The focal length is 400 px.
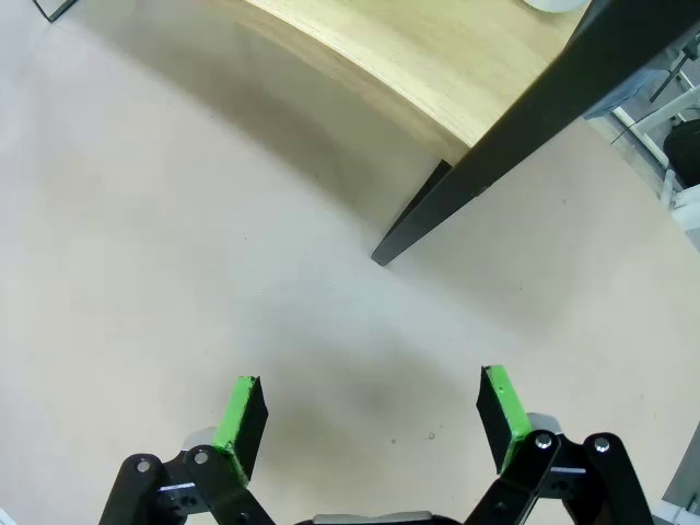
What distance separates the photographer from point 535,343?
0.27m

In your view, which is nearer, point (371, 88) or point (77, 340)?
point (371, 88)

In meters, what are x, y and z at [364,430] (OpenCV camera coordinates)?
(0.009, 0.104, 0.243)

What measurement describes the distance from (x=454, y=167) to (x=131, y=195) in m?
0.23

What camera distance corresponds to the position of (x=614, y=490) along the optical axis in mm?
71

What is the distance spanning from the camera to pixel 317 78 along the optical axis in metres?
0.27

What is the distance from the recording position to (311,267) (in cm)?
25.3

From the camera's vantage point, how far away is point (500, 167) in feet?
0.32

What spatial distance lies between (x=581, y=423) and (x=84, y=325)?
0.38 meters

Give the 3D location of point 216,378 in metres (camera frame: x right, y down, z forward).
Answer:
(-0.086, 0.069, 0.237)

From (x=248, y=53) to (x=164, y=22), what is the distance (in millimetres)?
92

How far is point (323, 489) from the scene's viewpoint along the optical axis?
0.769ft

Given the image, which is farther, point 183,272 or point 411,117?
point 183,272

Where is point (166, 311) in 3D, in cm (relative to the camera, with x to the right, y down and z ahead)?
(-12.0, 2.6, 23.8)

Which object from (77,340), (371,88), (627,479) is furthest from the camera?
(77,340)

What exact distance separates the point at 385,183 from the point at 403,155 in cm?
2.6

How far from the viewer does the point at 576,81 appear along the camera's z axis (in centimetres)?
5.9

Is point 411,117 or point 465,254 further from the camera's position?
point 465,254

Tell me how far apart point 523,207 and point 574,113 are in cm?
22.9

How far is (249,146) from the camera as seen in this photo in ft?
0.85

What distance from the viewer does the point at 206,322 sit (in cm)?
24.1

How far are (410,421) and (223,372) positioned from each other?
0.13 meters

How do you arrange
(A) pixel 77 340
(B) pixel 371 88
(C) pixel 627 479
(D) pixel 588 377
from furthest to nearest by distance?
(D) pixel 588 377 > (A) pixel 77 340 > (B) pixel 371 88 > (C) pixel 627 479
